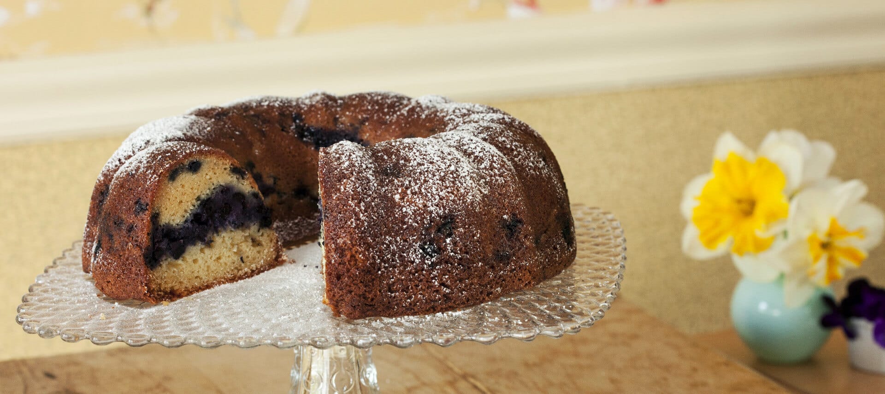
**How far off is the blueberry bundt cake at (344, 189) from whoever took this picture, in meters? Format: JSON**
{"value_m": 0.643}

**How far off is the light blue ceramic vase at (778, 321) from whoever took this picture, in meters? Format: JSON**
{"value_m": 0.944}

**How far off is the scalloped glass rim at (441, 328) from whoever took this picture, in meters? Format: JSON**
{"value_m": 0.612}

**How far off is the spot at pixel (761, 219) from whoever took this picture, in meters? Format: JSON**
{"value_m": 0.867}

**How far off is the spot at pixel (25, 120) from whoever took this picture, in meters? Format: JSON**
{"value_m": 0.977}

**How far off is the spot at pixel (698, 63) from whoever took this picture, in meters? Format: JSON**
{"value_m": 1.076}

